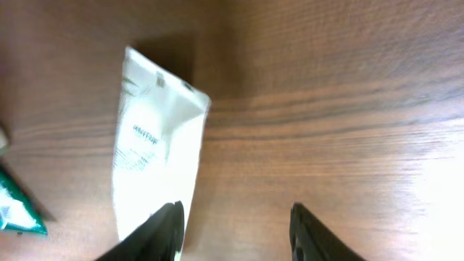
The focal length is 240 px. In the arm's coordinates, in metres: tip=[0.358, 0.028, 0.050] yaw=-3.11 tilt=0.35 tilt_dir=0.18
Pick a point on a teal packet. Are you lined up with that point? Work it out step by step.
Teal packet: pixel (19, 218)
Going straight down, the gripper lands at: (265, 140)
Offset right in the image ≈ -0.332 m
Offset up in the image ≈ -0.187 m
Image right, in the arm's axes = (cos(yaw), sin(yaw)) = (cos(-3.11), sin(-3.11)) = (-1.000, -0.032)
Image up, in the arm's axes = (-sin(yaw), cos(yaw)) = (0.032, -1.000)
Move = offset right × image right + offset up × image up = -0.332 × (-1.000, -0.032) + (-0.187) × (0.032, -1.000) = (0.326, 0.198) m
Goal = tip + move = (0.358, 0.028) + (0.326, 0.198) = (0.684, 0.226) m
Length of the move = √(0.326² + 0.198²) = 0.381 m
Lined up (within 0.02 m)? 0.381 ≥ 0.02, so no
